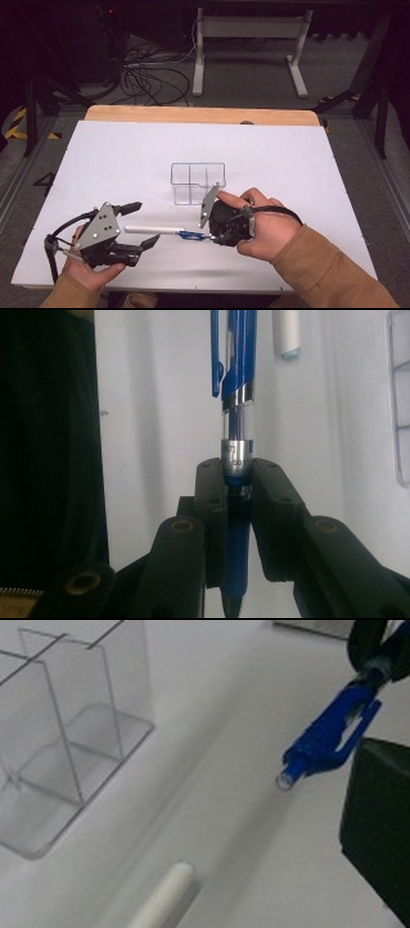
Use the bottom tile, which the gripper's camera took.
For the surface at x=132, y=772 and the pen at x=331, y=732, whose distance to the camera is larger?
surface at x=132, y=772
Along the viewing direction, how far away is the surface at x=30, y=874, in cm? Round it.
25
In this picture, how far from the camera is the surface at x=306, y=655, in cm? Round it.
38
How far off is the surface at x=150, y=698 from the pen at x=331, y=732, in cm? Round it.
16
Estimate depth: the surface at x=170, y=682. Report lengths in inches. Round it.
14
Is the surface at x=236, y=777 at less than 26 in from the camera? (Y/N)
Y
